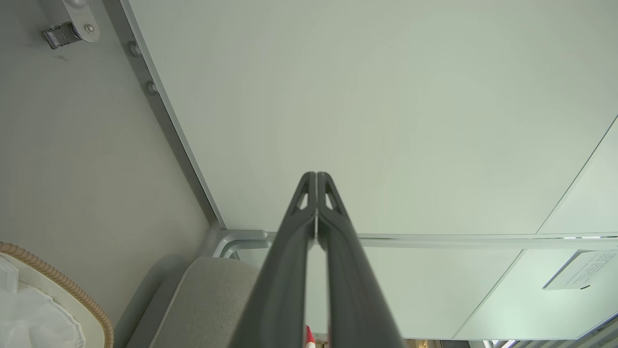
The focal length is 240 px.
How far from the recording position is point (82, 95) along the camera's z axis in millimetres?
459

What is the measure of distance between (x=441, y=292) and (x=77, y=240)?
1301 mm

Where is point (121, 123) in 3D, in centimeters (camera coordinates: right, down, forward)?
(-45.4, -10.1, 55.2)

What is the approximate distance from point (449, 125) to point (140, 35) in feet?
2.49

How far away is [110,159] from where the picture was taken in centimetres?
52.3

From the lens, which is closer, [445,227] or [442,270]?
[445,227]

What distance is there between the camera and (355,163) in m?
0.68

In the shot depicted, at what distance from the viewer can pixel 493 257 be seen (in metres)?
0.87

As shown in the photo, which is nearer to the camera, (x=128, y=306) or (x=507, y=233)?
(x=128, y=306)

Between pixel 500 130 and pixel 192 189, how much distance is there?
948 mm

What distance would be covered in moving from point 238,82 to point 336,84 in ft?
0.77

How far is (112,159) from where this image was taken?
0.53m

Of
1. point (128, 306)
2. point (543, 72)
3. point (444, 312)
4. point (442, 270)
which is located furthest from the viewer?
point (444, 312)

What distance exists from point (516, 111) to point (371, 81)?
13.92 inches

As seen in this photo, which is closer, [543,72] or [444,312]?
[543,72]

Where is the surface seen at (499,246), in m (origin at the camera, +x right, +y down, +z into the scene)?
(0.682, 0.293, 0.820)

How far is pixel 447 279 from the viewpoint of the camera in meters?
0.98

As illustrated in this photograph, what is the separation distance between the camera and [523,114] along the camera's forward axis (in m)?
0.54

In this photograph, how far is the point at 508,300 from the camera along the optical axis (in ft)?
3.46

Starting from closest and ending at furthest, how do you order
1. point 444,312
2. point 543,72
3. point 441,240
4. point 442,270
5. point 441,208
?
point 543,72 → point 441,208 → point 441,240 → point 442,270 → point 444,312

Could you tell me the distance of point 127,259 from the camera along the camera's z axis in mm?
561

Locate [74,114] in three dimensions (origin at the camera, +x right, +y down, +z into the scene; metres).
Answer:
(-0.467, -0.100, 0.444)

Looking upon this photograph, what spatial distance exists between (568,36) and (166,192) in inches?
40.92
